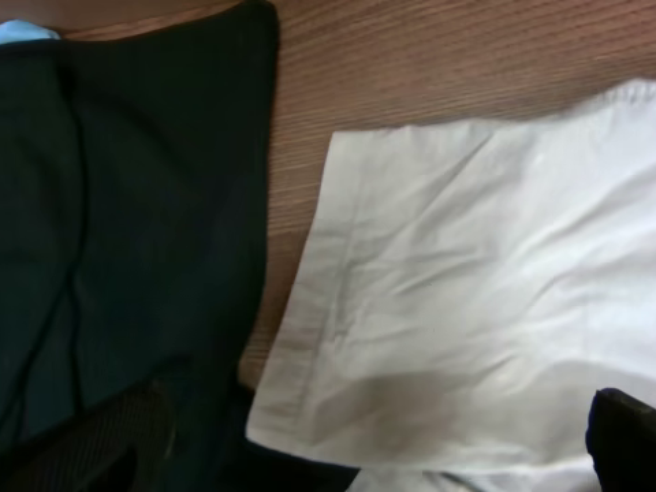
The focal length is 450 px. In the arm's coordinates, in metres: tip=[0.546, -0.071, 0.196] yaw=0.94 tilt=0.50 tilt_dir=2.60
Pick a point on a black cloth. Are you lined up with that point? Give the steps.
Black cloth: pixel (107, 134)
Going straight down, the gripper lands at: (392, 312)
Error right in the image ≈ -0.188 m
Error up in the image ≈ 0.114 m
Image right, in the arm's axes = (cos(yaw), sin(yaw)) = (cos(0.94), sin(0.94)) = (0.590, 0.808)
Image up, in the arm's axes = (-sin(yaw), cos(yaw)) = (-0.808, 0.590)
Move = error right · image right + error up · image up = -0.188 · (0.590, 0.808) + 0.114 · (-0.808, 0.590) = (-0.203, -0.085) m
Goal = tip + move = (0.546, -0.071) + (-0.203, -0.085) = (0.343, -0.156) m
Length of the move = √((-0.203)² + (-0.085)²) = 0.220 m
Lined up (within 0.02 m)? 0.220 ≥ 0.02, so no
